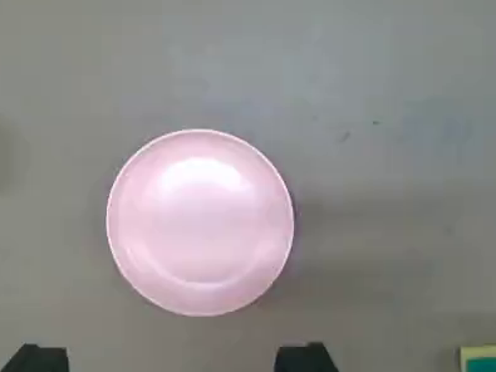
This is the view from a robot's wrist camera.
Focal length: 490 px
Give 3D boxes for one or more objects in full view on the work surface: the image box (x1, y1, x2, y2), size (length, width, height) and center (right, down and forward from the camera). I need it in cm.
- pink plate: [107, 129, 294, 315], [19.5, 19.5, 1.9], [-5.3, 4.1, 52.2] cm

